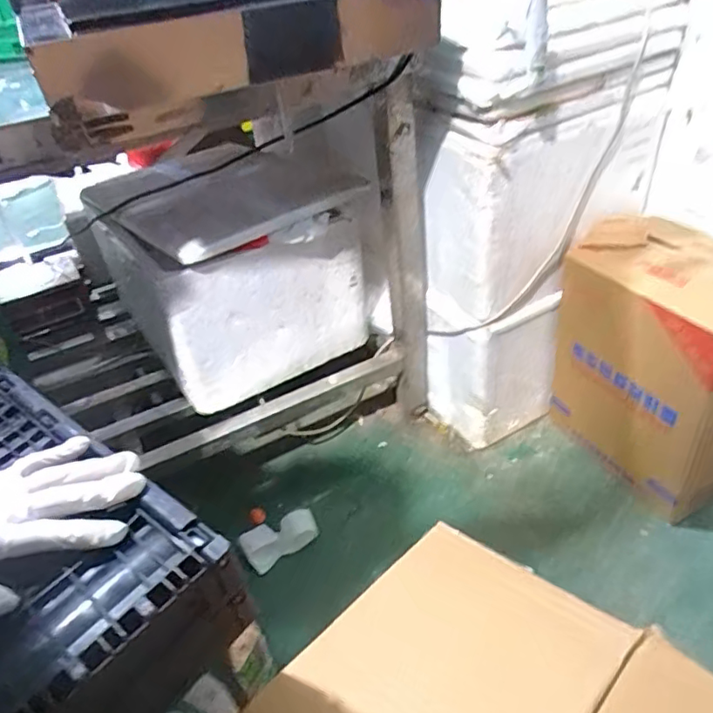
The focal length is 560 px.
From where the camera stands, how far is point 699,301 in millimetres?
839

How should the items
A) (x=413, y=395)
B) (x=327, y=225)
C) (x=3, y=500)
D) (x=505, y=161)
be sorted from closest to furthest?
(x=3, y=500), (x=505, y=161), (x=327, y=225), (x=413, y=395)

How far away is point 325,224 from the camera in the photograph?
1.002 m

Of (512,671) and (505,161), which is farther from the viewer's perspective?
(505,161)

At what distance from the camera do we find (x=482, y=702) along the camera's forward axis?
0.504 m

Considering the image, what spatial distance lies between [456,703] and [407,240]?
0.772 metres

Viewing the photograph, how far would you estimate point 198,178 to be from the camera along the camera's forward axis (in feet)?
3.928

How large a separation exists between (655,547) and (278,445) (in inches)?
30.07

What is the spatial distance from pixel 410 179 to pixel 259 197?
0.301 meters

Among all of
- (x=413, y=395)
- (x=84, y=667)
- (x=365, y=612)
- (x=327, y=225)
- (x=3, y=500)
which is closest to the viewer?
(x=84, y=667)

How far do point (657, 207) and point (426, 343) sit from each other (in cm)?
51.3

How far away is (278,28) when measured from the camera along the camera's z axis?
4.180 feet

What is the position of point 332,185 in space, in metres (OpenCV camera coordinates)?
(-0.049, -0.350, 1.152)

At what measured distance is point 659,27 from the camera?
0.908m

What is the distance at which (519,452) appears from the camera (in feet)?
3.864

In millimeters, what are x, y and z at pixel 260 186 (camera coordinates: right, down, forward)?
(-194, -344, 1138)

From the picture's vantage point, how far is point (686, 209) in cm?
105.3

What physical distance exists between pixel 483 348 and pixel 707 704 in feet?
2.170

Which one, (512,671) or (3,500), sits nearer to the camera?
(3,500)

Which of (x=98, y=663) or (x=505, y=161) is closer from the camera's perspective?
(x=98, y=663)

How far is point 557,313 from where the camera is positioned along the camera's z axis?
1097 millimetres

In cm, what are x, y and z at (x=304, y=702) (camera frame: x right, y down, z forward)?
(-4.9, 32.5, 53.0)

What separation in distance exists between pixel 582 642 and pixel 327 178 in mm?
931
